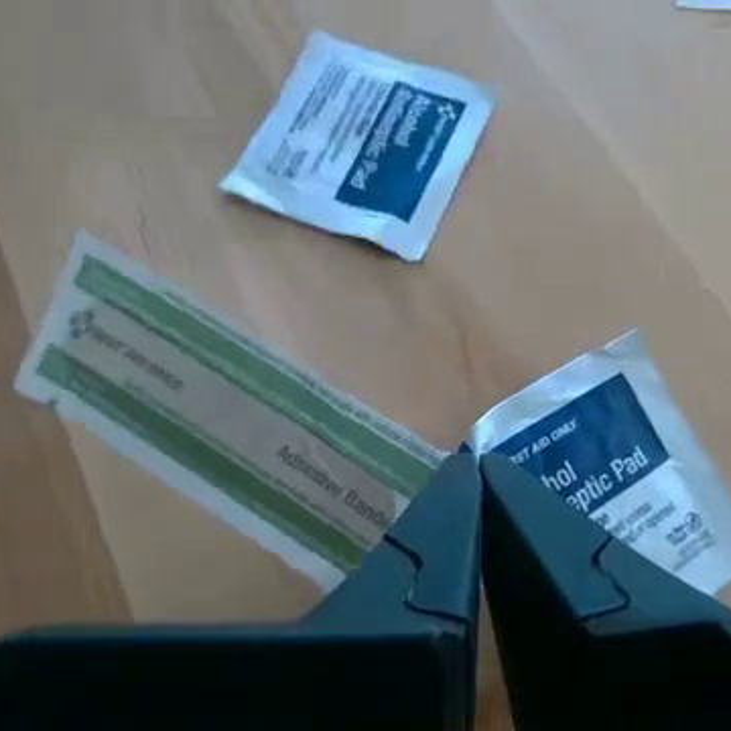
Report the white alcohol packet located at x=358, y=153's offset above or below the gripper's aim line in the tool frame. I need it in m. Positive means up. 0.049
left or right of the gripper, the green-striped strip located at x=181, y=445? left
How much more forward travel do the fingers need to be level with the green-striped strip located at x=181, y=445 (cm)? 2.3
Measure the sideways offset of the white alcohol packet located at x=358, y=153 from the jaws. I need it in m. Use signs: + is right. -0.026
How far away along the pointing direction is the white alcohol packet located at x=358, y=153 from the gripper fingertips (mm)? 69
